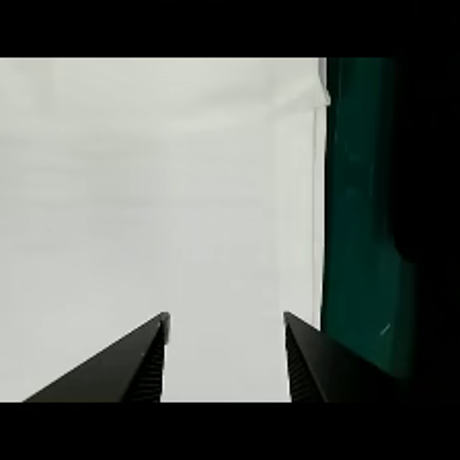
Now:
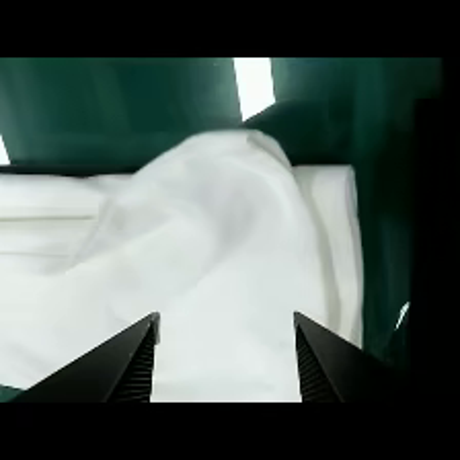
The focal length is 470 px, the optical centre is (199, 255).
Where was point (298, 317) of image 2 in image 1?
on the gripper
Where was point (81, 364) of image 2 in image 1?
on the gripper
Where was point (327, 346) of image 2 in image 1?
on the gripper
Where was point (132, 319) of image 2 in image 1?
[118, 137]
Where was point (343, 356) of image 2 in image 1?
on the gripper
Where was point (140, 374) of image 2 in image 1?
on the gripper
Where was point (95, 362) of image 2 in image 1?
on the gripper
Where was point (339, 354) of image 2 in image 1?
on the gripper
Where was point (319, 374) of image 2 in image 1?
on the gripper
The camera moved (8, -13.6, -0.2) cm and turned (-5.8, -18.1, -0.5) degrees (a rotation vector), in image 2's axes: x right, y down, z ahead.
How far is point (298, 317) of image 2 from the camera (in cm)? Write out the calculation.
In image 1: it moves with the camera, so can't triangulate
Depth by eye ≈ 15.9 cm
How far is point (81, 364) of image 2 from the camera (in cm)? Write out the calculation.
In image 1: it moves with the camera, so can't triangulate
Depth by eye ≈ 12.4 cm
